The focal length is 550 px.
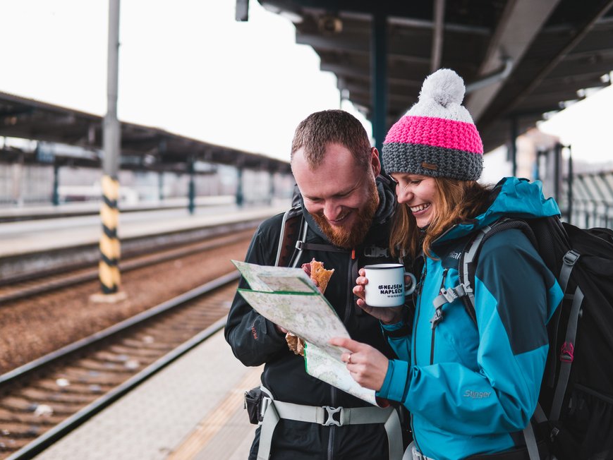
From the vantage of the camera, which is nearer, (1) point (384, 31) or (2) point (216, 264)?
(1) point (384, 31)

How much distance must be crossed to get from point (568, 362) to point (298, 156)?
3.19 feet

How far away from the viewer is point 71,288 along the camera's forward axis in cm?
1107

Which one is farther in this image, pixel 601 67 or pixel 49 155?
pixel 49 155

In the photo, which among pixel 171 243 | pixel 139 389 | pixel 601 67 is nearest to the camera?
pixel 139 389

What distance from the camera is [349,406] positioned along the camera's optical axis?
174 cm

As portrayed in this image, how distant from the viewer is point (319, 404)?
5.74 ft

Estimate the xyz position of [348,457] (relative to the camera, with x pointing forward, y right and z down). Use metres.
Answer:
(1.72, 0.13, 0.71)

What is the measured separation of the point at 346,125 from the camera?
1.78 m

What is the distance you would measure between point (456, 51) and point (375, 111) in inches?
119

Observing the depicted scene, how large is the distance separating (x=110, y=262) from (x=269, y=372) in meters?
9.08

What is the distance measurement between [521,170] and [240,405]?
74.0 meters

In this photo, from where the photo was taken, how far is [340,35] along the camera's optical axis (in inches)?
464

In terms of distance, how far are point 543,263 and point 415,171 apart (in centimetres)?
42

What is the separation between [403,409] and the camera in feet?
5.89

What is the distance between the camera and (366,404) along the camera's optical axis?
173 cm

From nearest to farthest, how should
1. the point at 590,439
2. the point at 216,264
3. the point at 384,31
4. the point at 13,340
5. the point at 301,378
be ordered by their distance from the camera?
1. the point at 590,439
2. the point at 301,378
3. the point at 13,340
4. the point at 384,31
5. the point at 216,264

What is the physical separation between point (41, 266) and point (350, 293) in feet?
40.9

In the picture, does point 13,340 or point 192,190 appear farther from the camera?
point 192,190

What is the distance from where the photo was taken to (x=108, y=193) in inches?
397

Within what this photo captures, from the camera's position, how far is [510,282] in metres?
1.27

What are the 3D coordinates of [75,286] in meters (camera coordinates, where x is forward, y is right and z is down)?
(11.29, -4.73, 1.15)

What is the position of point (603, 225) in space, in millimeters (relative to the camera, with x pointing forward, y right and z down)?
(13480, 7302, -112)
